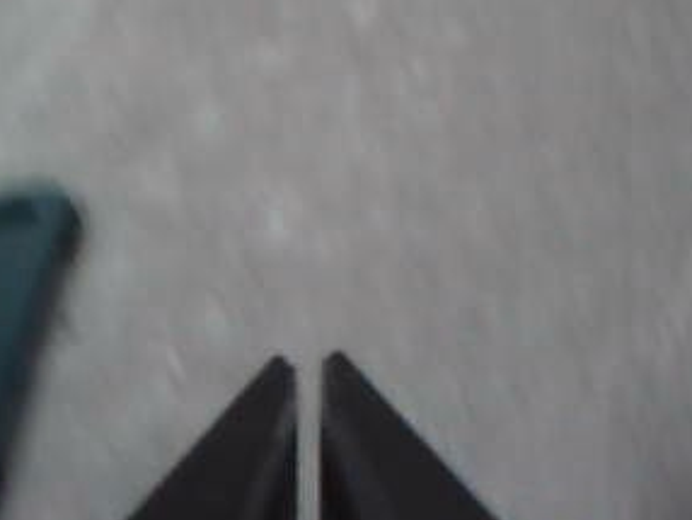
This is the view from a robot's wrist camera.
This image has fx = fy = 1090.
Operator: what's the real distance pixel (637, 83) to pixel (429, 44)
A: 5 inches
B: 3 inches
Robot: B
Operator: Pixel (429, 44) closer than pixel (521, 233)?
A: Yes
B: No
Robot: B
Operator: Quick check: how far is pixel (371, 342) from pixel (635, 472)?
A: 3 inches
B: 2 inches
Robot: A
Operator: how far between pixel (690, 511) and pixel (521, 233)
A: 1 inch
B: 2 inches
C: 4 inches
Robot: C
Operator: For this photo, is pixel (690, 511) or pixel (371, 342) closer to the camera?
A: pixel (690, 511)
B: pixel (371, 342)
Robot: A
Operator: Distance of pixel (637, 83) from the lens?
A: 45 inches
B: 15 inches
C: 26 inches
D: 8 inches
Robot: B
